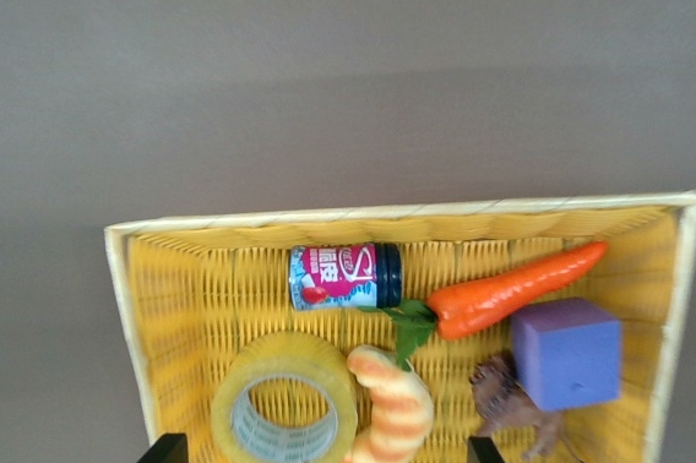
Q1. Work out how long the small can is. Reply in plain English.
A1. 3 in, roughly.

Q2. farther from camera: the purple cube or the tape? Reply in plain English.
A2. The tape is farther.

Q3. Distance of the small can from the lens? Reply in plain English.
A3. Around 13 in.

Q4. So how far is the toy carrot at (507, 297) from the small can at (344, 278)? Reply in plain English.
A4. Roughly 5 in.

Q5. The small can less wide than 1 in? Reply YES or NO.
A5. NO

